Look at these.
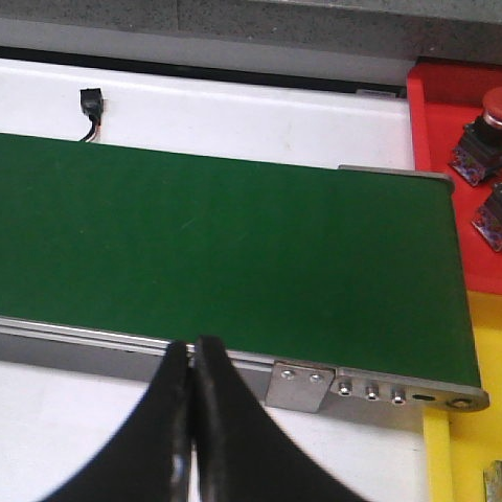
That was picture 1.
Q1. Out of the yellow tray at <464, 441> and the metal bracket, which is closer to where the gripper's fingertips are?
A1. metal bracket

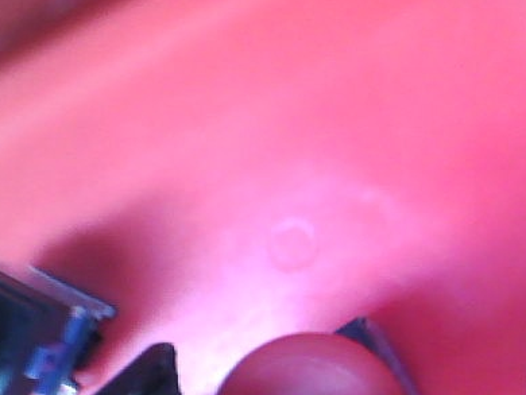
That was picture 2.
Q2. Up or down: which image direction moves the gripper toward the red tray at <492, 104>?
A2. up

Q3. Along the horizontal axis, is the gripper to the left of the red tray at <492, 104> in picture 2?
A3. Yes

